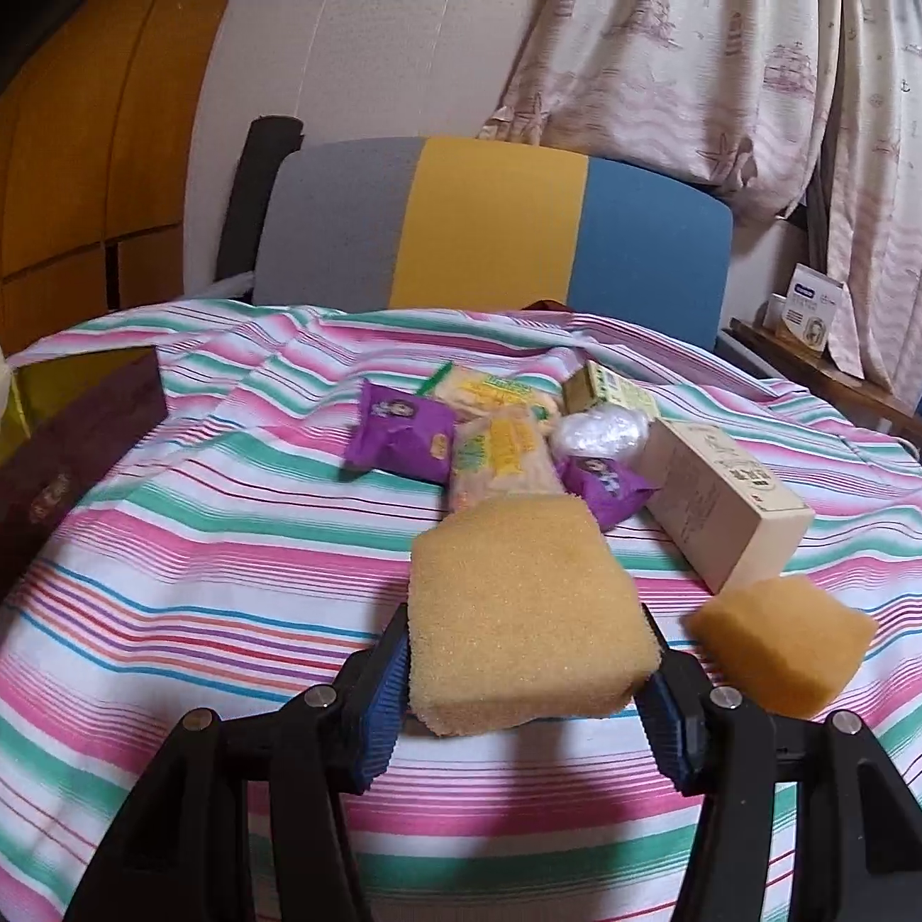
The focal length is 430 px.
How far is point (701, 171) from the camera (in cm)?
77.1
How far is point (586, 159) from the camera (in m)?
0.765
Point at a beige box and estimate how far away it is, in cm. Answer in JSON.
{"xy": [737, 523], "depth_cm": 18.6}
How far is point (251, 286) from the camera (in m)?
0.809
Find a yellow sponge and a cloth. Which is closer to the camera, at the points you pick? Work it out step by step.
Yellow sponge: pixel (528, 622), depth: about 9.6 cm
Cloth: pixel (220, 571), depth: about 14.6 cm
Depths: 9.6 < 14.6
Closer: yellow sponge
